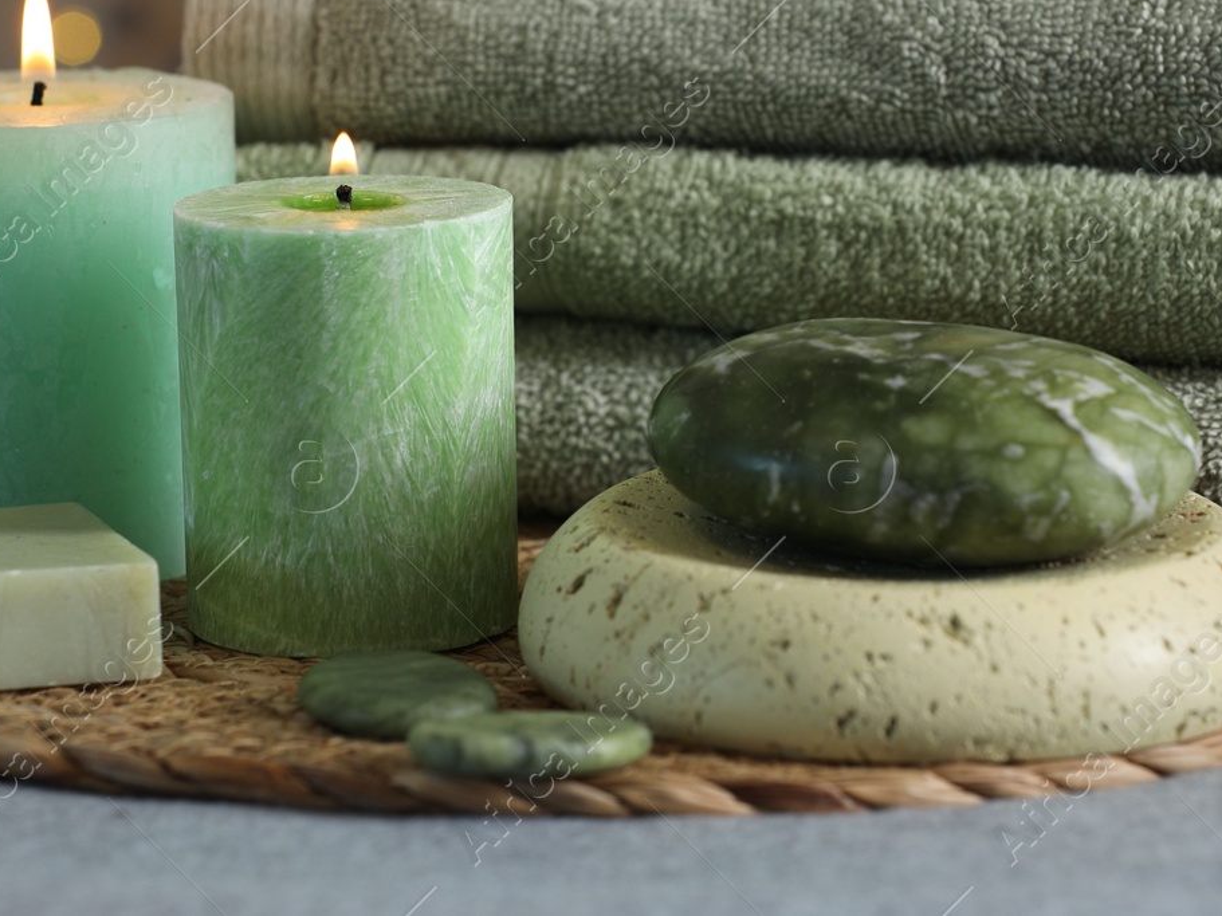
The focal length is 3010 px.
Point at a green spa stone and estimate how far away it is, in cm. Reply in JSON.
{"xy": [924, 440], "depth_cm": 54.6}
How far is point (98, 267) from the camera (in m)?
0.637
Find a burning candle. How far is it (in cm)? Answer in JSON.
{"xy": [19, 286], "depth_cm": 63.1}
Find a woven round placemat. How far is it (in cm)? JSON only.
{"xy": [330, 766], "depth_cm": 52.6}
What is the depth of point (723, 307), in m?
0.693
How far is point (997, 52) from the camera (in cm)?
67.0
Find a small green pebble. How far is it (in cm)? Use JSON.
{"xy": [527, 745], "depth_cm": 51.8}
